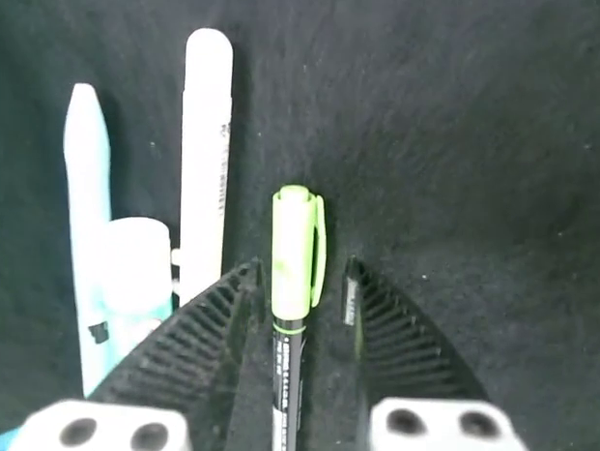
[request] How far into the scene is the stubby white tube located at (x=139, y=263), counting from the camera?
[reply] Approximately 13.0 cm
[request] Say the depth of point (x=10, y=83).
[reply] Approximately 12.2 cm
[request] From the camera, how far is the white pen located at (x=207, y=136)?
[reply] Approximately 11.8 cm
